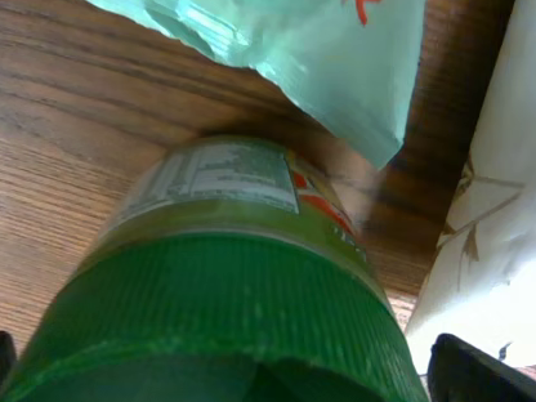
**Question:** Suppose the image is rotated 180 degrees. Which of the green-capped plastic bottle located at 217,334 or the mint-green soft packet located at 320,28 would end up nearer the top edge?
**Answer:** the green-capped plastic bottle

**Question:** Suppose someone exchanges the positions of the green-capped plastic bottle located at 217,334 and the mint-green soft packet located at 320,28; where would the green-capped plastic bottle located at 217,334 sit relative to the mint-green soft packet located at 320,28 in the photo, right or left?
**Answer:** right

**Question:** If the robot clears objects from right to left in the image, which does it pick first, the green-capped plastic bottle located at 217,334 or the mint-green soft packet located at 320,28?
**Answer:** the mint-green soft packet

